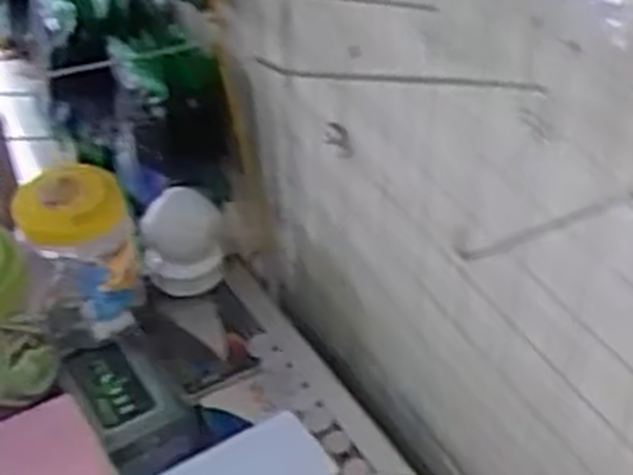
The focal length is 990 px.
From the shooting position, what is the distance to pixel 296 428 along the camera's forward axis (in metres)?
0.853

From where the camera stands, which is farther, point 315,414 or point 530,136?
point 315,414

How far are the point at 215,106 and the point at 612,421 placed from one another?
0.521 metres

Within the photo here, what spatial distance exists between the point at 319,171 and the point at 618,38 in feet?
1.497

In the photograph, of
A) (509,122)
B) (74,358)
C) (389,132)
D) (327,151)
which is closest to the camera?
(509,122)

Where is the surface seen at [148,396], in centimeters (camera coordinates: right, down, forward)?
(-15.9, 15.1, 95.3)

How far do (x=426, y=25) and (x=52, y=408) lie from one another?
0.486 metres

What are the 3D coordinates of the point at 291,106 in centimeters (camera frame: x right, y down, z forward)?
(-2.2, -11.5, 87.6)

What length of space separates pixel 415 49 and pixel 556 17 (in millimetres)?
145

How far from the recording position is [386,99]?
69.5cm

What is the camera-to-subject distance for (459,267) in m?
0.733

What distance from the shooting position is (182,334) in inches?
38.60

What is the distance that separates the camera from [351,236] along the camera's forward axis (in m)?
0.917

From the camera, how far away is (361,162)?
31.89 inches

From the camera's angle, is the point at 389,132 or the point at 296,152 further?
the point at 296,152

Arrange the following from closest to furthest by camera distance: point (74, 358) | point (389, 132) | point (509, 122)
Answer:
1. point (509, 122)
2. point (389, 132)
3. point (74, 358)

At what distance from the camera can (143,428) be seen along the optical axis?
92.8 cm

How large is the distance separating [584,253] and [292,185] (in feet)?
1.370

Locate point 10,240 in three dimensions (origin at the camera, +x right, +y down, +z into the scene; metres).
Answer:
(-0.262, 0.003, 0.868)

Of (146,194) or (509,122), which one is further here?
(146,194)

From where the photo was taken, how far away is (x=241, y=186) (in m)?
1.049

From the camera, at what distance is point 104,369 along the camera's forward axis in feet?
3.177

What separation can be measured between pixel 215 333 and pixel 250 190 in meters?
0.156
